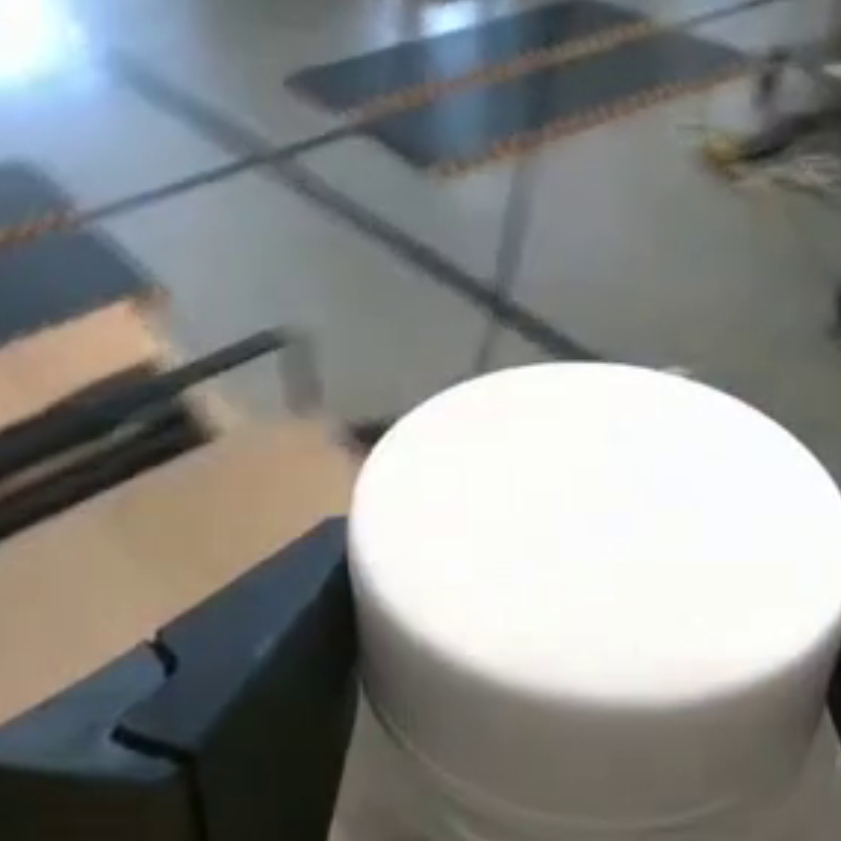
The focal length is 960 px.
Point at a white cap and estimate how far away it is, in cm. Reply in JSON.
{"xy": [609, 556], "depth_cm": 8.8}
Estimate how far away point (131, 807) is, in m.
0.05
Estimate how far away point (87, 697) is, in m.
0.07
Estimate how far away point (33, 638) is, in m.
0.27
